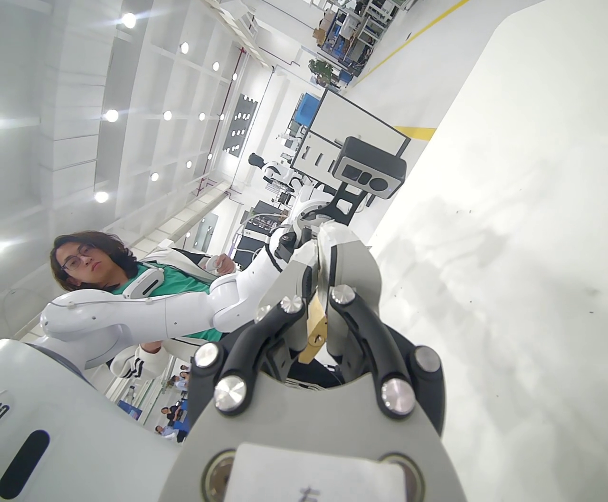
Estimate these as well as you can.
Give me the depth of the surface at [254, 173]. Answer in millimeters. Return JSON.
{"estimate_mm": 5812}
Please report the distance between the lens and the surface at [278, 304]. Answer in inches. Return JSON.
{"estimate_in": 3.4}
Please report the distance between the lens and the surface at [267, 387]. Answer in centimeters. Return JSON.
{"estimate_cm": 6.2}
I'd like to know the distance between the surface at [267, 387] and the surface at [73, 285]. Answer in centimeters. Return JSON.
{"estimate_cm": 118.8}
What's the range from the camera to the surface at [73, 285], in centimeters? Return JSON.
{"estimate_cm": 82.2}
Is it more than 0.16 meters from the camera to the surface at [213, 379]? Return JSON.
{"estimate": false}
